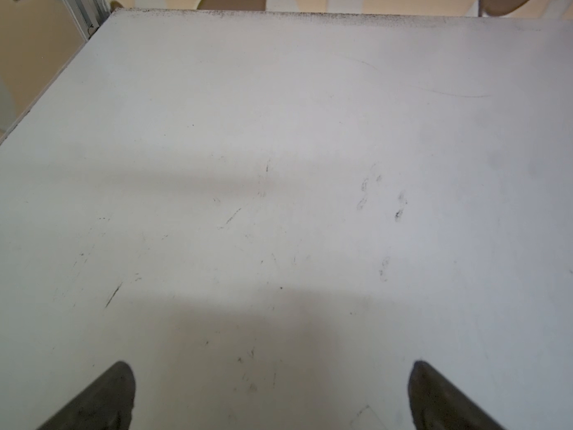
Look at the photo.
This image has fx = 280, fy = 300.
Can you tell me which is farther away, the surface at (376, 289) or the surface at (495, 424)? the surface at (376, 289)
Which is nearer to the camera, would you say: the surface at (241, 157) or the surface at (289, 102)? the surface at (241, 157)
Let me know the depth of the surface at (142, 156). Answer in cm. 21.6 centimeters
